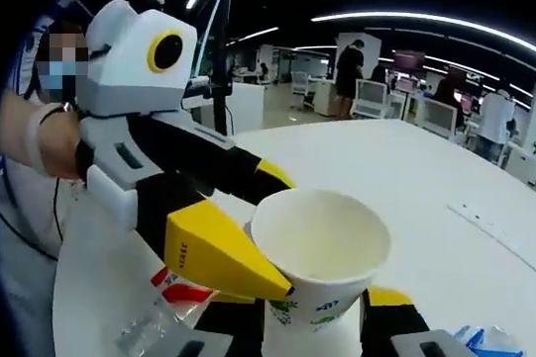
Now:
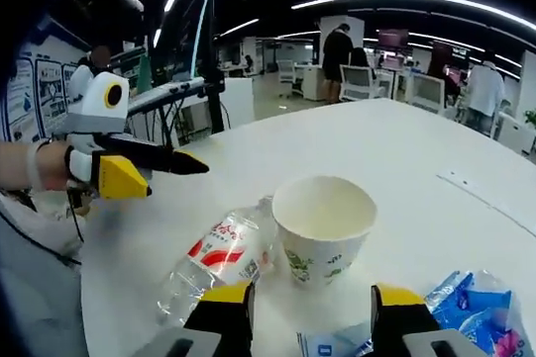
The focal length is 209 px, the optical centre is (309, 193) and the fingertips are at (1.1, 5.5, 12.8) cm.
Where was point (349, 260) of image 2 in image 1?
[344, 307]
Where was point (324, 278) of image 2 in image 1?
[310, 324]
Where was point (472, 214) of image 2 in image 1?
[482, 253]
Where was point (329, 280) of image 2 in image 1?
[316, 327]
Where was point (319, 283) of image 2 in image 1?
[303, 329]
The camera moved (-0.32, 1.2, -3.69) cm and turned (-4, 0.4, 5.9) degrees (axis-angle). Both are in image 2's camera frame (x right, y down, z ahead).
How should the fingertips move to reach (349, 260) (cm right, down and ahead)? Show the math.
In image 1: (344, 307)
Lens distortion: too large to triangulate
Depth by eye ≈ 14.3 cm
Right of the camera ≈ 2.8 cm
Down from the camera ≈ 4.8 cm
Offset = (right, down, depth) - fingertips = (2.8, 4.8, 14.3) - (1.1, 5.5, 12.8) = (1.7, -0.7, 1.5) cm
If I closed now, would that point be between the fingertips? no
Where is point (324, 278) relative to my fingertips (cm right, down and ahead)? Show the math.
In image 1: (310, 324)
Lens distortion: too large to triangulate
Depth by eye ≈ 15.1 cm
Right of the camera ≈ 1.1 cm
Down from the camera ≈ 6.5 cm
Offset = (right, down, depth) - fingertips = (1.1, 6.5, 15.1) - (1.1, 5.5, 12.8) = (0.0, 1.0, 2.3) cm
If I closed now, would that point be between the fingertips? no
